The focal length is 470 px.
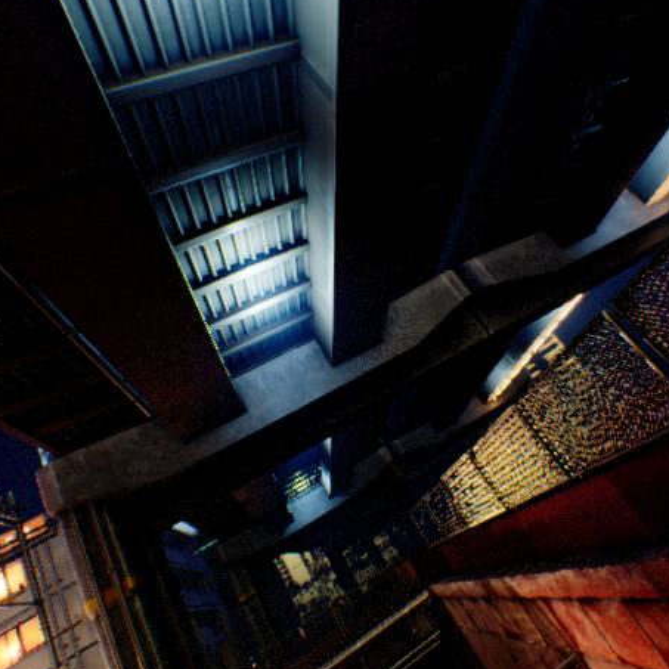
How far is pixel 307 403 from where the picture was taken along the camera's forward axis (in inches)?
637

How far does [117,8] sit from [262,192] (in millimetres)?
4541

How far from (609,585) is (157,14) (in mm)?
9813

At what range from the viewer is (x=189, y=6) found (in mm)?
7226

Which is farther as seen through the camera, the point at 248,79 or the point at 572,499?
the point at 248,79

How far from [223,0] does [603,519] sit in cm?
898

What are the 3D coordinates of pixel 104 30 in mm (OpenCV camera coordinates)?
(-3212, -4289, 6927)

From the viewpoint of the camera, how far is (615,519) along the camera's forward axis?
212 inches

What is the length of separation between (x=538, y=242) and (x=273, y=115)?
47.0ft

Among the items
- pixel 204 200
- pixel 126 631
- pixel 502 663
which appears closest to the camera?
pixel 204 200

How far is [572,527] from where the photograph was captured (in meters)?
6.35

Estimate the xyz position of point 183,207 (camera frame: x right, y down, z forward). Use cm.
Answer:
(-311, -266, 1017)

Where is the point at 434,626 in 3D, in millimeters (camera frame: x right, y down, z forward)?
(3739, 10716, 17089)

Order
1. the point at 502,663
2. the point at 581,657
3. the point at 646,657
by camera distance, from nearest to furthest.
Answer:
the point at 646,657 → the point at 581,657 → the point at 502,663

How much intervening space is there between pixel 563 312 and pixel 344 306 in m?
22.0

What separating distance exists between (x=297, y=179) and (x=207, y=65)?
3.71 meters

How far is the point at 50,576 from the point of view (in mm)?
24587

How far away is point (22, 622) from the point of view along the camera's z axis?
24121 millimetres

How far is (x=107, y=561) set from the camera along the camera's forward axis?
14.4 m

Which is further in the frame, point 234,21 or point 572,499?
point 234,21

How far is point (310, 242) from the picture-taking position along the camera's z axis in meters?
12.6

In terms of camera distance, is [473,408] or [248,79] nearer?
[248,79]

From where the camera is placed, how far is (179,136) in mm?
8822
